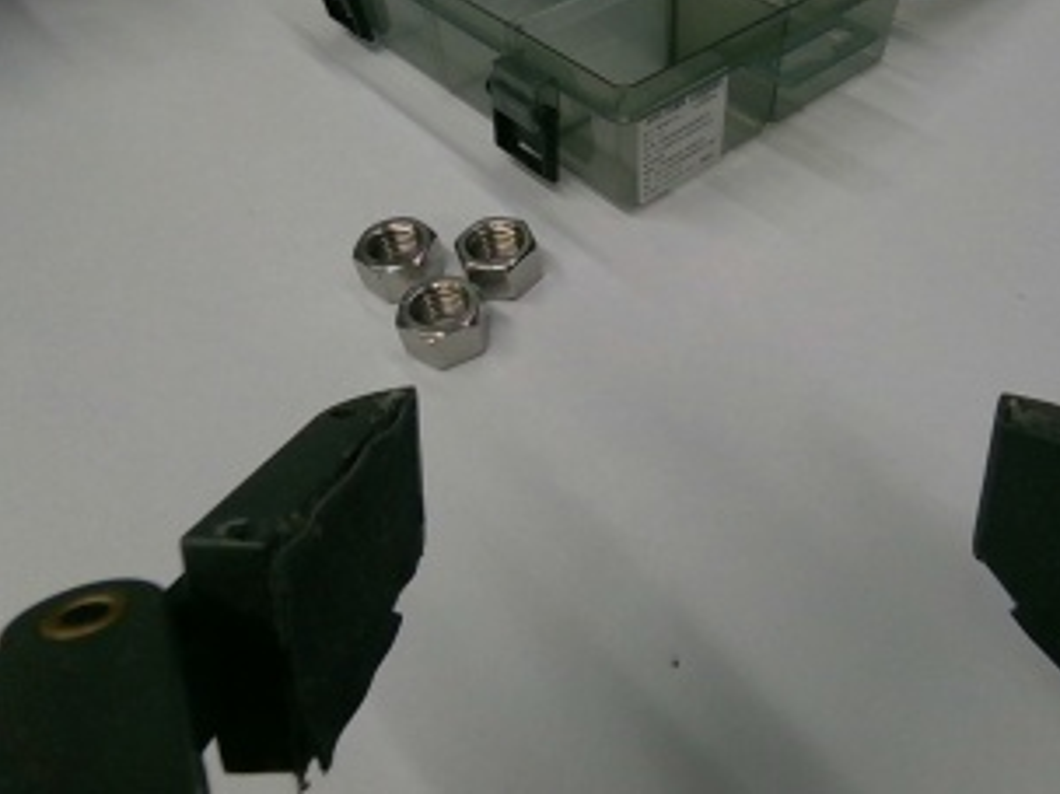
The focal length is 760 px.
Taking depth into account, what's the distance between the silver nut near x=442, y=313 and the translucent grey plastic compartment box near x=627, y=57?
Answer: 11.5 centimeters
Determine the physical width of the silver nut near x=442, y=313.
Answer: 2.0 centimeters
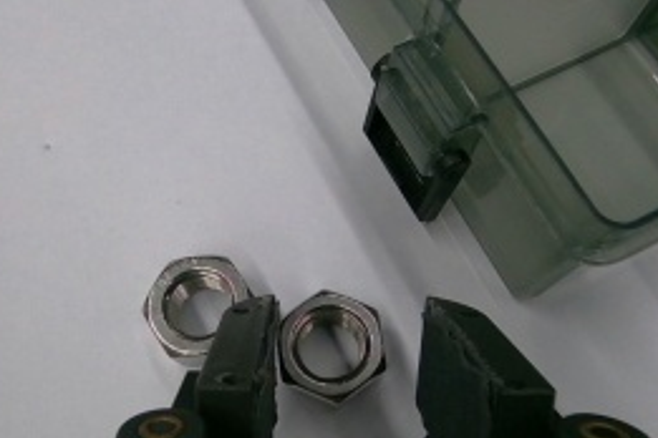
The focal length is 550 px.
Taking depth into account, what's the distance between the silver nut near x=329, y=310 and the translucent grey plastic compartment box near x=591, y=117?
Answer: 8.0 centimeters
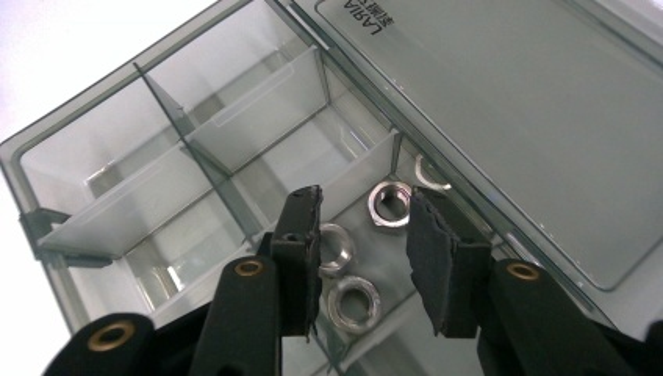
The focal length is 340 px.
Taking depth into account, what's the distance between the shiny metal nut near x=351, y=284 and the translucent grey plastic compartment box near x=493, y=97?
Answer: 10.9 centimeters
